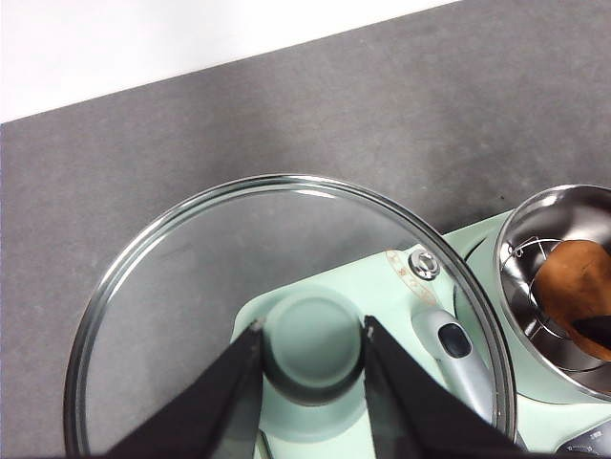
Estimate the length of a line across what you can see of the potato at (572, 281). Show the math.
Real size ≈ 8.2 cm
Opposite edges: (572, 240), (572, 339)
Size in pixels = 339 - 240 = 99 px
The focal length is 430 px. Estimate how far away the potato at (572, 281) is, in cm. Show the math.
Depth = focal length × real size / size in pixels = 430 × 8.2 / 99 = 35.6 cm
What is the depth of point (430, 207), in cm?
47.8
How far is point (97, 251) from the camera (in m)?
0.441
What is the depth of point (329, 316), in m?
0.117
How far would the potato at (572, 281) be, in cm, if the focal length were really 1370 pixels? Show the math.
Depth = focal length × real size / size in pixels = 1370 × 8.2 / 99 = 113.5 cm
